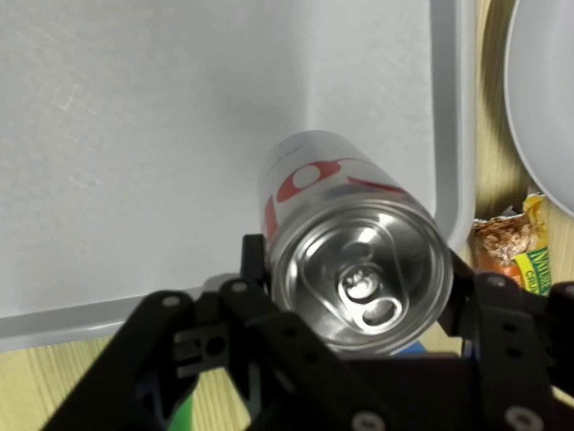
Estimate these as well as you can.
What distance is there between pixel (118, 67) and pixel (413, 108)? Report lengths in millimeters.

185 millimetres.

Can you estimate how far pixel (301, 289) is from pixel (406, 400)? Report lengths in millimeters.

61 millimetres.

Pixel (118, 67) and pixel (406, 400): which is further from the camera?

Pixel (118, 67).

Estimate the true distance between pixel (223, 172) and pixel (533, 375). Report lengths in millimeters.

231 millimetres.

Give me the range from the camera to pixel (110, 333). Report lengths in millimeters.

315 millimetres.

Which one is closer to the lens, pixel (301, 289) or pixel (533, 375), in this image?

Pixel (533, 375).

